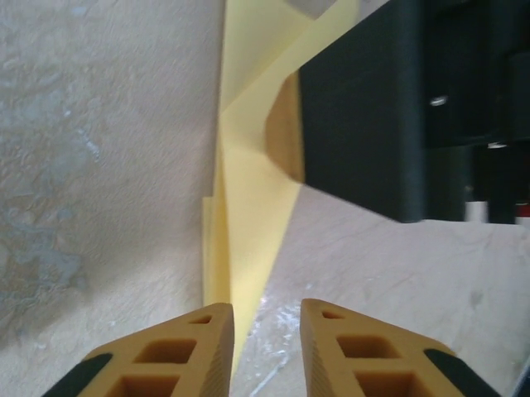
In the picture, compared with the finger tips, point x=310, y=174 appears higher.
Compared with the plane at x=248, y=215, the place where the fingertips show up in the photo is lower.
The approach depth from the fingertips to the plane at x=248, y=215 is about 6 cm.
